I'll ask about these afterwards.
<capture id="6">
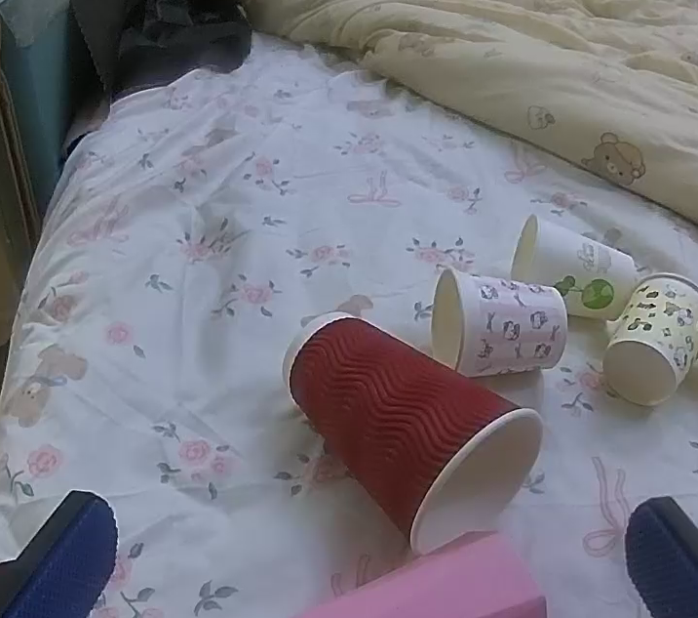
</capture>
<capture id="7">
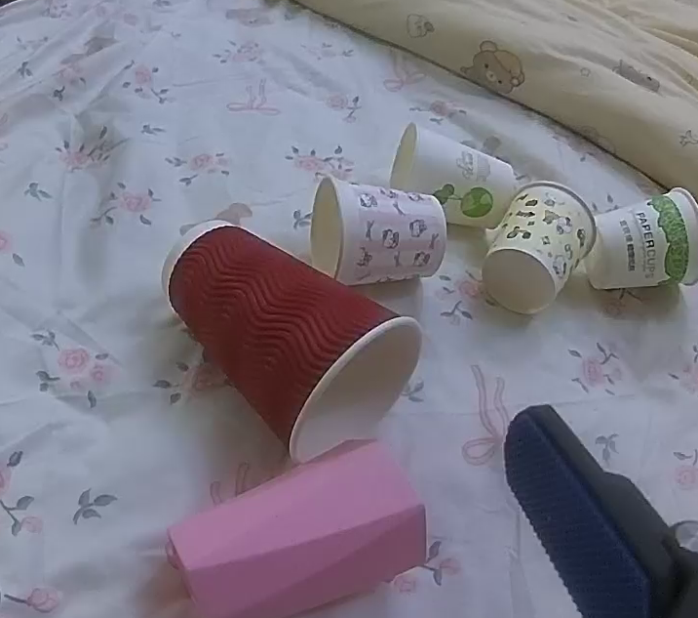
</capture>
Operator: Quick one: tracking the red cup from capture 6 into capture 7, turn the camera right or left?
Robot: left
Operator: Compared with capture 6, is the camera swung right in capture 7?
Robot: yes
